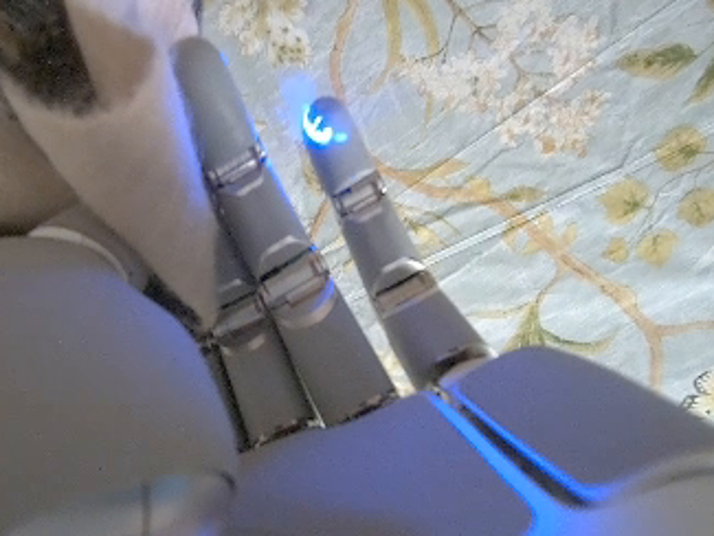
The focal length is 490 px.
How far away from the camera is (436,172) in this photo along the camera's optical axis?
43.9cm

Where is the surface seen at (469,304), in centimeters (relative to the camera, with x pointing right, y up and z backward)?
(9.0, -3.1, -45.5)

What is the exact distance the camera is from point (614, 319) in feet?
1.522

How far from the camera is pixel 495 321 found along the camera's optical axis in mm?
458

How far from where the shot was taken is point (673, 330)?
46.8cm

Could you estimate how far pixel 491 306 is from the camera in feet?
1.496

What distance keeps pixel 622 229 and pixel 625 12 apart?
5.78 inches

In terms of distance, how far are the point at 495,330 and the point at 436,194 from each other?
12.1 centimetres

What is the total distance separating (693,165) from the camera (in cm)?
45.1

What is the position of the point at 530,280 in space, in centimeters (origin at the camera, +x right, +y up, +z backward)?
(13.8, -1.2, -45.5)

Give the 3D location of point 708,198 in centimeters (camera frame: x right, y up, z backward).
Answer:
(25.9, 4.5, -45.5)

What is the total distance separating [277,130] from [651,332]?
345mm

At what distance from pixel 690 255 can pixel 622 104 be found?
123mm

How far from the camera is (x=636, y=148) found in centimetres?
44.7

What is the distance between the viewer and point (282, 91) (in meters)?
0.423

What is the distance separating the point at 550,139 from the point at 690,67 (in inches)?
3.95

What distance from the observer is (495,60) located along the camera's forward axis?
432 millimetres

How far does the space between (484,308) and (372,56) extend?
0.215 meters
